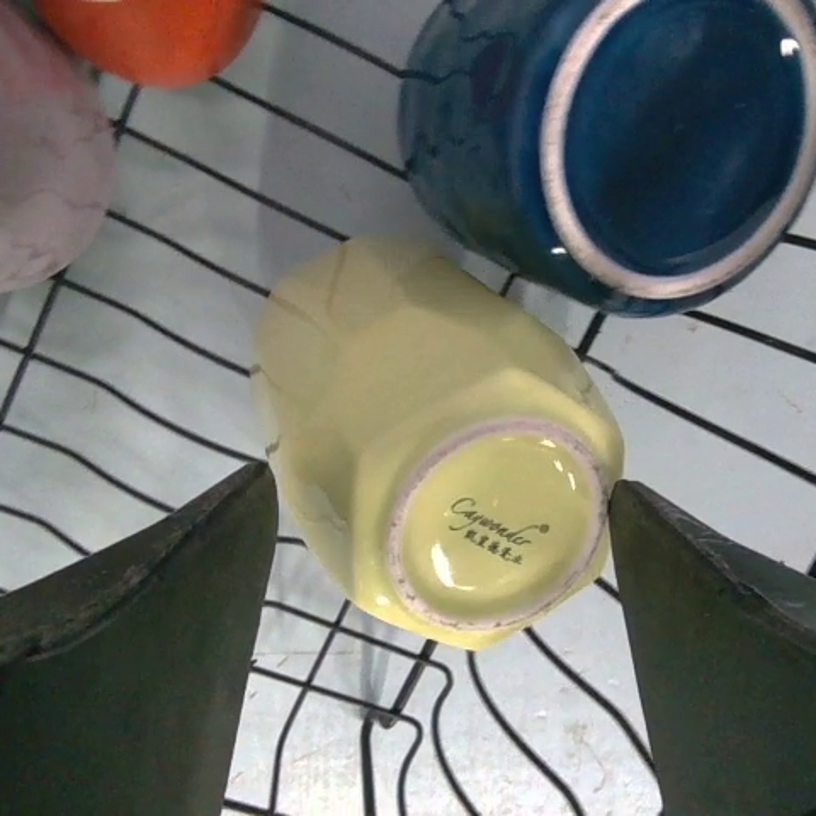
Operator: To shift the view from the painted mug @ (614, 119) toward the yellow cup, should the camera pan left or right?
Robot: left
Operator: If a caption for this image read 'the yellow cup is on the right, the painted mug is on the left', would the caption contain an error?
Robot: yes
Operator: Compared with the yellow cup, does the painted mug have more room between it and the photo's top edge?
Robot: no
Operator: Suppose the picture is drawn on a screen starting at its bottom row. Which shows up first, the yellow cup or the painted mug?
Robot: the yellow cup
